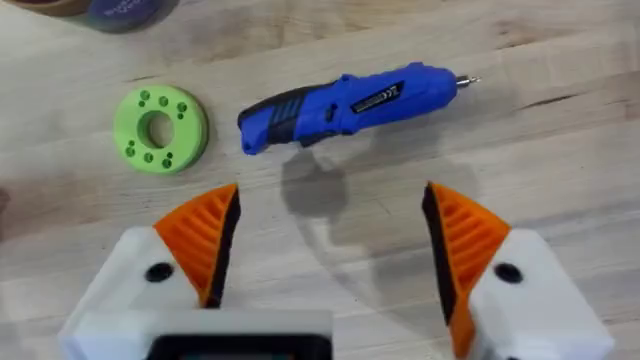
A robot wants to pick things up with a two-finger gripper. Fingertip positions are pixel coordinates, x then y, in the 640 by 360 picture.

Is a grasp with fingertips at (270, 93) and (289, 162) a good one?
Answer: No

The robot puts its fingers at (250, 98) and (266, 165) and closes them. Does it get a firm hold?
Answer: No

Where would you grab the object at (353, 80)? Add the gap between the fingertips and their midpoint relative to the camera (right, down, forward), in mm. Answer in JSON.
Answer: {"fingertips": [[336, 68], [354, 146]], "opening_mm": 74, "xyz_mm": [19, -62, 338]}

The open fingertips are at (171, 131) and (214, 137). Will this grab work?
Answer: Yes

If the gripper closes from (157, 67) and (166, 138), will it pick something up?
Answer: Yes

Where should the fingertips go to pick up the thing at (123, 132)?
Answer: [[164, 128], [167, 76]]

